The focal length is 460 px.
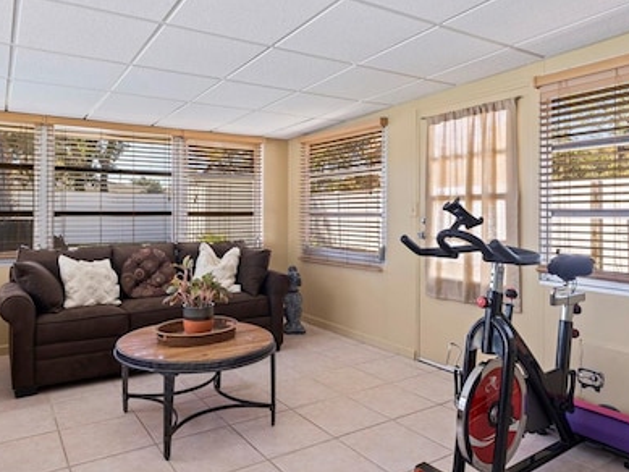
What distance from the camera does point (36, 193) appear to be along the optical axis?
13.8 feet

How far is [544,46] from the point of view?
303 cm

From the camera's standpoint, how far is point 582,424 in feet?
9.07

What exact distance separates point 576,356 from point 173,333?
2.56 meters

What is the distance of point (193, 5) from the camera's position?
2197mm

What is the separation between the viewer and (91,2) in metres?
2.09

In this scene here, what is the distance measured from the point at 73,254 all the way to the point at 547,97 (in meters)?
3.99

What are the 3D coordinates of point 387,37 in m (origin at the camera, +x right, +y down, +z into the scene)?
(0.41, -1.18, 2.74)

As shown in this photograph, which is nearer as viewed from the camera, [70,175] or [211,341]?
[211,341]

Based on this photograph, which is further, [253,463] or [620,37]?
[620,37]

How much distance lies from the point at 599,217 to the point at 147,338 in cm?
294

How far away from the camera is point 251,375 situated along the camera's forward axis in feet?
12.3

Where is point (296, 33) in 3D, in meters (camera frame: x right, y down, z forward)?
(-0.11, -1.17, 2.60)

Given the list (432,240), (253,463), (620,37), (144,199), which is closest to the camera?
(253,463)

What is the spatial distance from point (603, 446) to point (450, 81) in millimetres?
2573

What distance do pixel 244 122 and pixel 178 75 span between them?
5.24 feet

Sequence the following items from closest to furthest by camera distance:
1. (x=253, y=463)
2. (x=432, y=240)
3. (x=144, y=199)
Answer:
1. (x=253, y=463)
2. (x=432, y=240)
3. (x=144, y=199)

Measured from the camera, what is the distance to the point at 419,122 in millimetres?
4214

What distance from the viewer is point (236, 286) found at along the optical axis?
454cm

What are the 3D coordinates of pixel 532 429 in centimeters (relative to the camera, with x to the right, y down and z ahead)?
(109, 98, 256)

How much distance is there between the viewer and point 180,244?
15.5 ft

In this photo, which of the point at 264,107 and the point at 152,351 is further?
the point at 264,107

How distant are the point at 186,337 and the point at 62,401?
1170 millimetres
